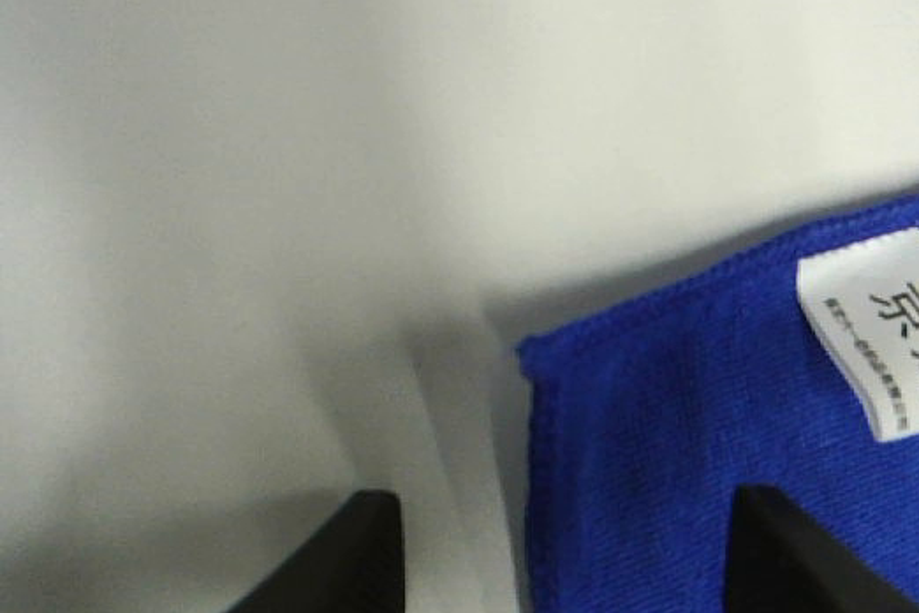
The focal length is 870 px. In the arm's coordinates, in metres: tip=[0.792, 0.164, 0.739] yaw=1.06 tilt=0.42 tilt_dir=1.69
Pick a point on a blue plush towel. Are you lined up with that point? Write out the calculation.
Blue plush towel: at (694, 390)
Spot straight below the gripper: (531, 524)
Gap right in the image ≈ 0.027 m
Gap up in the image ≈ 0.020 m
Image right, in the arm's axes = (cos(yaw), sin(yaw)) = (cos(1.06), sin(1.06)) = (0.489, 0.872)
Image up, in the arm's axes = (-sin(yaw), cos(yaw)) = (-0.872, 0.489)
Move = gap right × image right + gap up × image up = 0.027 × (0.489, 0.872) + 0.020 × (-0.872, 0.489) = (-0.004, 0.033) m
Goal = tip + move = (0.792, 0.164) + (-0.004, 0.033) = (0.788, 0.197) m
Length of the move = √((-0.004)² + 0.033²) = 0.033 m
Lined up (within 0.02 m)? 0.033 ≥ 0.02, so no
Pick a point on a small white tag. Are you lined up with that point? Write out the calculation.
Small white tag: at (882, 302)
Spot straight below the gripper: (531, 524)
Gap right in the image ≈ 0.059 m
Gap up in the image ≈ 0.033 m
Image right, in the arm's axes = (cos(yaw), sin(yaw)) = (cos(1.06), sin(1.06)) = (0.489, 0.872)
Image up, in the arm's axes = (-sin(yaw), cos(yaw)) = (-0.872, 0.489)
Move = gap right × image right + gap up × image up = 0.059 × (0.489, 0.872) + 0.033 × (-0.872, 0.489) = (0.000, 0.068) m
Goal = tip + move = (0.792, 0.164) + (0.000, 0.068) = (0.792, 0.232) m
Length of the move = √(0.000² + 0.068²) = 0.068 m
Lined up (within 0.02 m)? 0.068 ≥ 0.02, so no
